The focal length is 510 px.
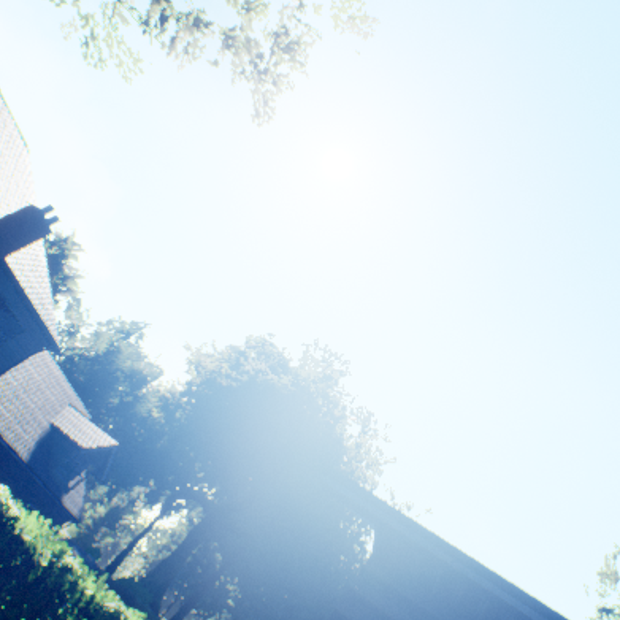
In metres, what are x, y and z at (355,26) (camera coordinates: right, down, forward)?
(0.92, -5.15, 9.46)

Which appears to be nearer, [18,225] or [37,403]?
[18,225]

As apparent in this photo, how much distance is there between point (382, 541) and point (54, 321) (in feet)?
68.4

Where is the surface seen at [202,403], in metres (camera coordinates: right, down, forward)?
(-11.20, 10.39, 56.92)

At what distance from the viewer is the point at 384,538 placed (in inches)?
195

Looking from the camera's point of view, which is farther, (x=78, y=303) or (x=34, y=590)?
(x=78, y=303)

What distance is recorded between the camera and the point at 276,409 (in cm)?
4985

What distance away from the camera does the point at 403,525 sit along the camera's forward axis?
433cm

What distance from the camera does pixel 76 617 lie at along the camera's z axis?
14.8 meters

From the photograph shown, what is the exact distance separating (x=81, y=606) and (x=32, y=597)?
6.32 feet

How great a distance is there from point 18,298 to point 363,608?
19648mm

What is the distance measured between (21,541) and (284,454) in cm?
3841

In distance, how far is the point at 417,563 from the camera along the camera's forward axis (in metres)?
4.80

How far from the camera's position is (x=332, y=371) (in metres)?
53.6

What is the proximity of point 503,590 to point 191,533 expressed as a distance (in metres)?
56.2

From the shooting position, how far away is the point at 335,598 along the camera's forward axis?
5725cm

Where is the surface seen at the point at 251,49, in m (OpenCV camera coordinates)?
(-1.05, -5.08, 10.47)

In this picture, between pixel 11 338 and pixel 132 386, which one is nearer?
pixel 11 338

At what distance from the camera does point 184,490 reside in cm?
5264

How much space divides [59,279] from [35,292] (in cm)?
4449

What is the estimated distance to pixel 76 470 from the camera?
87.5 feet

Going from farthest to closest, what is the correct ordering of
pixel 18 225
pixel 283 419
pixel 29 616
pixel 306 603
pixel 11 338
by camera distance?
pixel 306 603
pixel 283 419
pixel 11 338
pixel 18 225
pixel 29 616

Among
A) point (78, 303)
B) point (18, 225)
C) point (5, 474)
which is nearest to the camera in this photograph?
point (18, 225)
